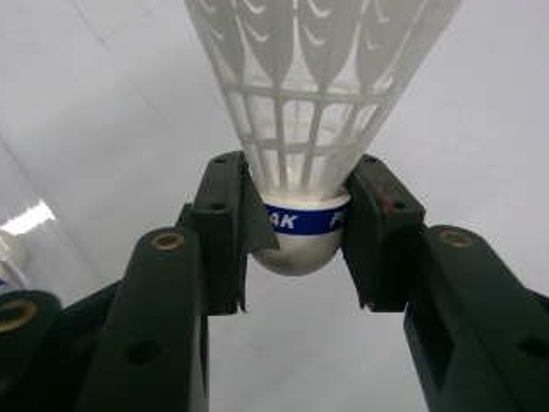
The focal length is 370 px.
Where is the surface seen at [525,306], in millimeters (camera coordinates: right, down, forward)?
(41, 16, 60)

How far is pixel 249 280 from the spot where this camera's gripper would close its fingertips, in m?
0.09

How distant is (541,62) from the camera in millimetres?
223

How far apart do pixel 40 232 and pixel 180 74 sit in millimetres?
108

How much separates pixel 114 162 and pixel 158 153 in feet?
0.07

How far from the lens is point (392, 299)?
88 mm

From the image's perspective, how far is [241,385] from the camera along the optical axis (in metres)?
0.18

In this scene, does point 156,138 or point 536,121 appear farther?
point 536,121

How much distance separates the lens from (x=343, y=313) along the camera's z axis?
190mm

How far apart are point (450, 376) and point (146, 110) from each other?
18.2 cm

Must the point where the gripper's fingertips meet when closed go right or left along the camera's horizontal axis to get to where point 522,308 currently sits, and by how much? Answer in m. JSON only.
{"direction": "right", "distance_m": 0.036}

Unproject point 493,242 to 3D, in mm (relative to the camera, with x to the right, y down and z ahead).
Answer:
(120, 20, 203)

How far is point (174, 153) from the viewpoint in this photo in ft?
0.64

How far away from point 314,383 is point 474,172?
0.14 m

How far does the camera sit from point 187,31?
0.671 feet

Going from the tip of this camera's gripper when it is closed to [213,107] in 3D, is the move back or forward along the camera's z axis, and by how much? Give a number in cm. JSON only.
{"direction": "forward", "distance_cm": 9.2}

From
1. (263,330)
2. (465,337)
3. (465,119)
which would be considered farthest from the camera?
(465,119)

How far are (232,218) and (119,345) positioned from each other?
36 millimetres

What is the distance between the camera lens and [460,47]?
21.9 centimetres

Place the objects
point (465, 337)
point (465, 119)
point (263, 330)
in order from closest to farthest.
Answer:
1. point (465, 337)
2. point (263, 330)
3. point (465, 119)

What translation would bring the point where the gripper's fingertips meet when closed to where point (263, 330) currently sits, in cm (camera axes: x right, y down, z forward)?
(-1.0, 6.6, 7.7)

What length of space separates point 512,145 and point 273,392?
18.9 centimetres

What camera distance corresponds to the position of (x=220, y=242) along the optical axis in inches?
3.26

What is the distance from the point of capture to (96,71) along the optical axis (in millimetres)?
196

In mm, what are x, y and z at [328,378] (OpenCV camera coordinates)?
(27, 86, 184)

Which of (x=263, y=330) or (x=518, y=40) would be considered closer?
(x=263, y=330)

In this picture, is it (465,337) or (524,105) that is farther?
(524,105)
